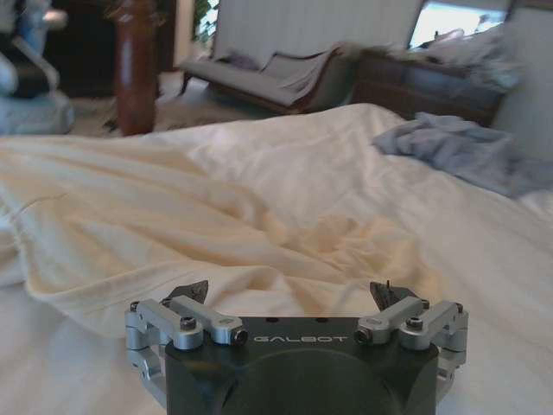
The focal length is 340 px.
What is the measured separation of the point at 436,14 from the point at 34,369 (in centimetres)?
355.0

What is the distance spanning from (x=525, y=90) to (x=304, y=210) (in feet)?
10.225

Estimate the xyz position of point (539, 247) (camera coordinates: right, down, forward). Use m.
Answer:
(0.474, 0.067, 0.595)

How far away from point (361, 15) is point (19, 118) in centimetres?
298.0

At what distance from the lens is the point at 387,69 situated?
110.15 inches

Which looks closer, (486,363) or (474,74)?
(486,363)

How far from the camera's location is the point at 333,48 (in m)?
2.759

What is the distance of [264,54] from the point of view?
3923 mm

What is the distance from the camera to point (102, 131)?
7.634 ft

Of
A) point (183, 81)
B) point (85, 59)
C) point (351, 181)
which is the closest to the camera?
point (351, 181)

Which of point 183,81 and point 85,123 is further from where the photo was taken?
point 183,81

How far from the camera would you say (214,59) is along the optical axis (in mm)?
4052

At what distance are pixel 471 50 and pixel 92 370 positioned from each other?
3.075 m

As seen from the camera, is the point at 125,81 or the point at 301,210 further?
the point at 125,81

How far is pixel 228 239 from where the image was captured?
330mm

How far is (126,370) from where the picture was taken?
26.4 centimetres

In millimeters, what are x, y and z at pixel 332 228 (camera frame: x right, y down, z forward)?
(78, 24, 443)

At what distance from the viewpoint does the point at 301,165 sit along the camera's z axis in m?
0.686

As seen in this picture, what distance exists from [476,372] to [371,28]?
11.677ft

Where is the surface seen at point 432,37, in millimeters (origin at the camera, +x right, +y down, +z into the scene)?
(1401, -1511, 2934)

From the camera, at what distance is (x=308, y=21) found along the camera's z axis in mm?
3529

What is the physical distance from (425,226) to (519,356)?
10.93 inches

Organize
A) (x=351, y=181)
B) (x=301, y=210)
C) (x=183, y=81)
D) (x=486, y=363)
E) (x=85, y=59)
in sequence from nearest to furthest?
(x=486, y=363) → (x=301, y=210) → (x=351, y=181) → (x=85, y=59) → (x=183, y=81)
